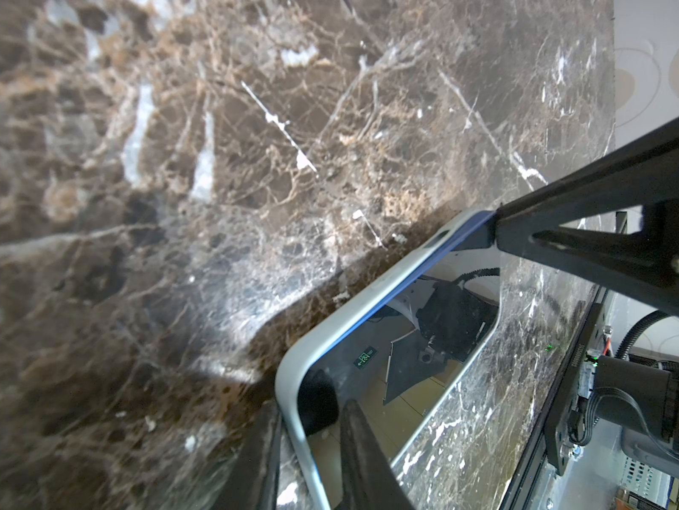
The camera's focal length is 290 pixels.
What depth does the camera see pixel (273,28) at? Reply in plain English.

The distance between the lens and pixel (273,28) is 8.8 centimeters.

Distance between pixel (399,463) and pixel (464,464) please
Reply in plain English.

The Euclidean distance from pixel (399,463) to pixel (464,464) measures 7.6 centimeters.

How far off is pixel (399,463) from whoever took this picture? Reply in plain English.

The range from the camera to pixel (399,463) is 14.7 centimeters.

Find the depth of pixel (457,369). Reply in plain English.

Judging by eye, pixel (457,369) is 16.0 centimeters from the camera.

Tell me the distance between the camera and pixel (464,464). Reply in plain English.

Seen from the camera, pixel (464,464) lies at a depth of 19.5 centimeters.

